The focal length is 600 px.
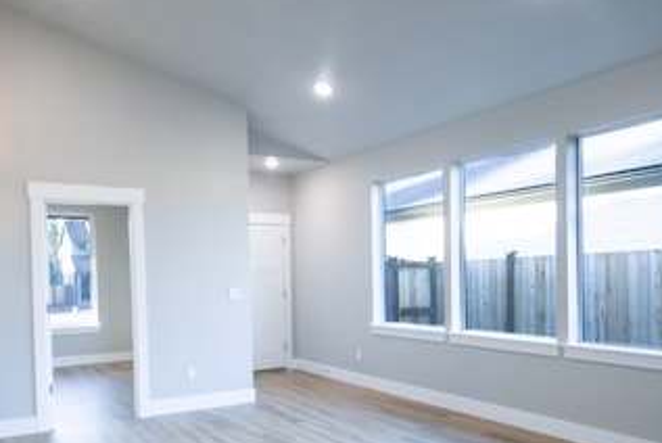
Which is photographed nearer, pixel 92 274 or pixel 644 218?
pixel 644 218

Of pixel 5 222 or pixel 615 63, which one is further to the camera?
pixel 5 222

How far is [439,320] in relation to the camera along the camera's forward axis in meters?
6.09

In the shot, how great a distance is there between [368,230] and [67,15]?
3.61 meters

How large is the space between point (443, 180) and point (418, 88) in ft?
3.61

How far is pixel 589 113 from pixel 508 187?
107 centimetres

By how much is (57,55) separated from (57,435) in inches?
134

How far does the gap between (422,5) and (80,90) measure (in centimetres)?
336

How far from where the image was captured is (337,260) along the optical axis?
740cm

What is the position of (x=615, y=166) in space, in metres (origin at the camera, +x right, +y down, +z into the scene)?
(2.15, -0.41, 4.49)

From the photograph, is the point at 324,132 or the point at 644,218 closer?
the point at 644,218

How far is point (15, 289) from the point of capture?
525cm

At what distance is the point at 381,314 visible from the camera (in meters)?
6.79

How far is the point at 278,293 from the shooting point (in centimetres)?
817

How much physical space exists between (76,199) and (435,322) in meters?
3.70

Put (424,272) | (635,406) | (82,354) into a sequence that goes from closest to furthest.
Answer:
1. (635,406)
2. (424,272)
3. (82,354)

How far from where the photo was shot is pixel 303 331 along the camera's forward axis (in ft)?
26.3

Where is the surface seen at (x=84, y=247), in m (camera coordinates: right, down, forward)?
(-3.87, 0.44, 9.50)

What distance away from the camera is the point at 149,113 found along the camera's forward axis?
5.97m

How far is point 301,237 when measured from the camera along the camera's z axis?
26.5 ft

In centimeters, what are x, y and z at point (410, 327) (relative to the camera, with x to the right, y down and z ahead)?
(85, 114, 628)

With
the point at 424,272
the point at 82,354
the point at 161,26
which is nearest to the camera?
the point at 161,26

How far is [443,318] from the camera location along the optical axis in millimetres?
5950
